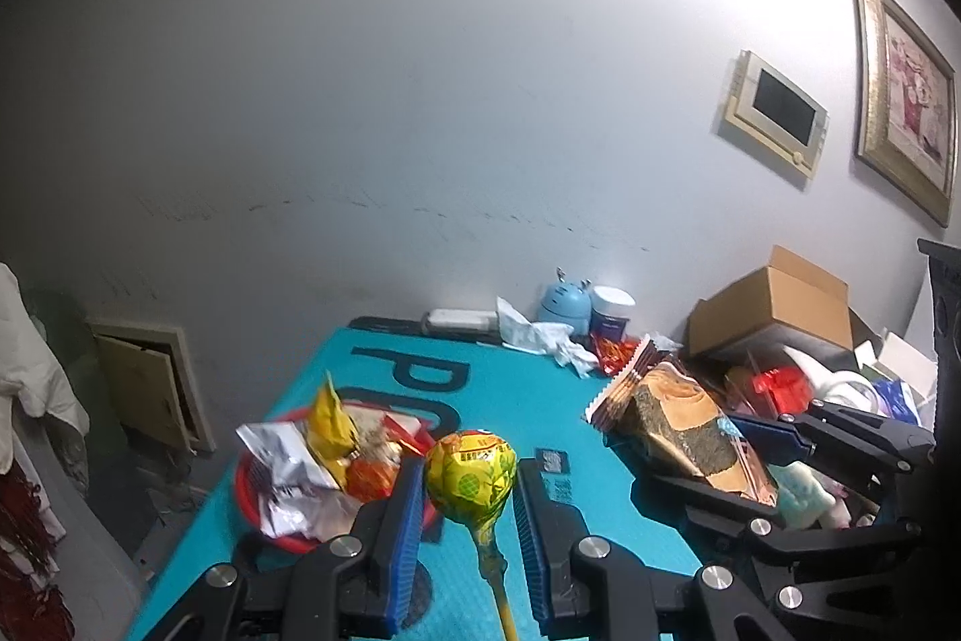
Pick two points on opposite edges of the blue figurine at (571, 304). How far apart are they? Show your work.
True span: about 8.3 cm
Endpoints: (543, 292), (590, 313)
Apparent span = sqrt((590 - 543)^2 + (313 - 292)^2) = 51 px
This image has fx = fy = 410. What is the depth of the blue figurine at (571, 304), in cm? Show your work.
Depth = focal length * true span / apparent span = 410 * 8.3 / 51 = 66.7 cm
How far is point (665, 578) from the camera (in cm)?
6.9
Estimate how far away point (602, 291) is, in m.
0.66
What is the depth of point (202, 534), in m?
0.28
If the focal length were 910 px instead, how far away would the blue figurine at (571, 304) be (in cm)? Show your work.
Depth = focal length * true span / apparent span = 910 * 8.3 / 51 = 148.1 cm
